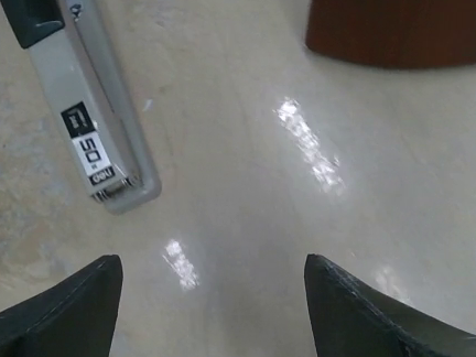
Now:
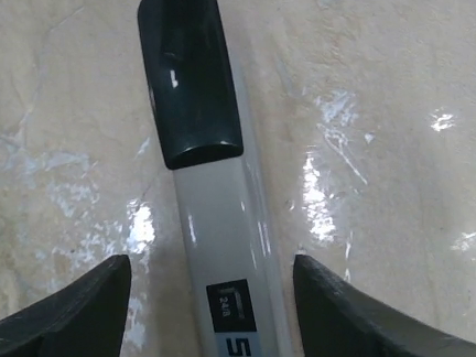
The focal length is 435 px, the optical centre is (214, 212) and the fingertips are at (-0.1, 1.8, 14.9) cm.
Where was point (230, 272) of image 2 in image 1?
[72, 99]
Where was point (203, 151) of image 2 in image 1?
[38, 31]
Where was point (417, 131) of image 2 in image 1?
out of view
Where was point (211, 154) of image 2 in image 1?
[43, 32]
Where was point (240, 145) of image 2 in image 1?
[60, 21]
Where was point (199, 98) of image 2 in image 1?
out of view
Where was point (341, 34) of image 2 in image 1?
out of view
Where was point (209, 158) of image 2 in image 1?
[44, 34]
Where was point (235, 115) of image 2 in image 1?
[52, 2]
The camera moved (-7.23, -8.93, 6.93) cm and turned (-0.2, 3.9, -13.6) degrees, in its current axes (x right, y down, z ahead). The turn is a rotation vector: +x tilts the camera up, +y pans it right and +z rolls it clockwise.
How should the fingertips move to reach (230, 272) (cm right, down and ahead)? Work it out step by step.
In image 1: (72, 99)
Lens distortion: small
With the camera's turn undone = (72, 99) rotated by (0.2, -3.9, 13.6) degrees = (70, 60)
Disparity in y = 60 - 272 = -212 px
Pixels from centre = 60 - 212 = -152 px
Depth = (focal length * move down - pixels from centre * move ahead) / disparity = (435 * (-8.93) - (-152) * 6.93) / (-212) = (-3884.55 - (-1053.36)) / (-212) = -2831.19 / (-212) = 13.4 cm
Right of the camera = (x - centre x) * depth / focal length = (230 - 214) * 13.4 / 435 = 0.5 cm
Down from the camera = (y - centre y) * depth / focal length = (272 - 212) * 13.4 / 435 = 1.8 cm
From the fingertips = (right, down, depth) - fingertips = (0.5, 1.8, 13.4) - (-0.1, 1.8, 14.9) = (0.6, 0.0, -1.5) cm
Between the fingers? maybe
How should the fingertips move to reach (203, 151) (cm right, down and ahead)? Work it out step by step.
In image 1: (38, 31)
Lens distortion: small
With the camera's turn undone = (38, 31) rotated by (0.2, -3.9, 13.6) degrees = (52, -17)
Disparity in y = -17 - 151 = -168 px
Pixels from centre = -17 - 212 = -229 px
Depth = (focal length * move down - pixels from centre * move ahead) / disparity = (435 * (-8.93) - (-229) * 6.93) / (-168) = (-3884.55 - (-1586.97)) / (-168) = -2297.58 / (-168) = 13.7 cm
Right of the camera = (x - centre x) * depth / focal length = (203 - 214) * 13.7 / 435 = -0.3 cm
Down from the camera = (y - centre y) * depth / focal length = (151 - 212) * 13.7 / 435 = -1.9 cm
From the fingertips = (right, down, depth) - fingertips = (-0.3, -1.9, 13.7) - (-0.1, 1.8, 14.9) = (-0.2, -3.7, -1.2) cm
Between the fingers? no
